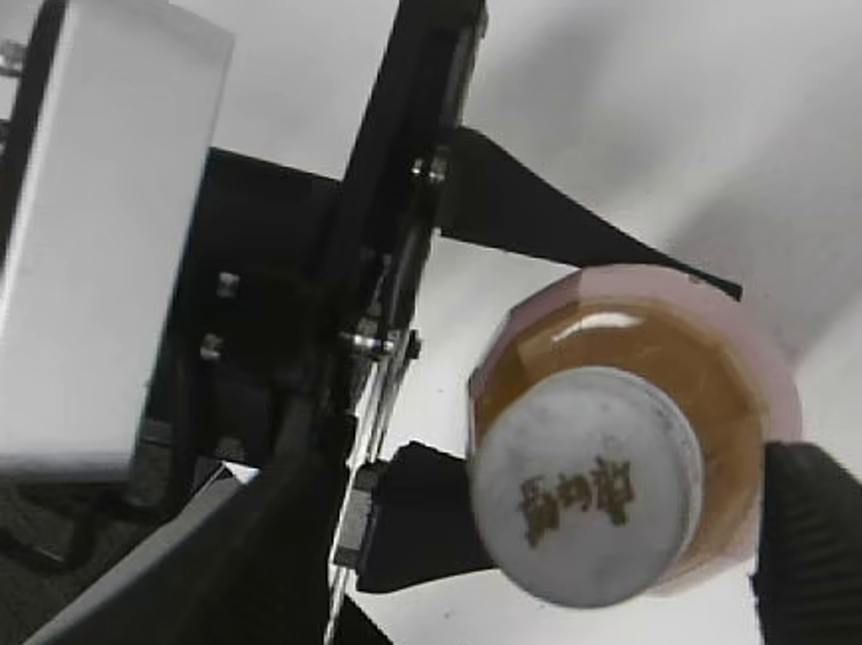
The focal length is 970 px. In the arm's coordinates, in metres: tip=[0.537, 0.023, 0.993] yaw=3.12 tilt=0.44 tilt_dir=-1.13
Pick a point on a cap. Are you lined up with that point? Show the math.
Cap: pixel (586, 489)
Spot straight below the gripper: (557, 505)
Gap right in the picture ≈ 0.004 m
Gap up in the picture ≈ 0.002 m
Picture right, in the arm's axes = (cos(yaw), sin(yaw)) = (cos(3.12), sin(3.12)) = (-1.000, 0.022)
Picture up, in the arm's axes = (-sin(yaw), cos(yaw)) = (-0.022, -1.000)
Move = gap right × picture right + gap up × picture up = 0.004 × (-1.000, 0.022) + 0.002 × (-0.022, -1.000) = (-0.004, -0.002) m
Target = tip + move = (0.537, 0.023) + (-0.004, -0.002) = (0.533, 0.021) m
Distance to move = √((-0.004)² + (-0.002)²) = 0.004 m
Lined up (within 0.02 m)? 0.004 < 0.02, so yes
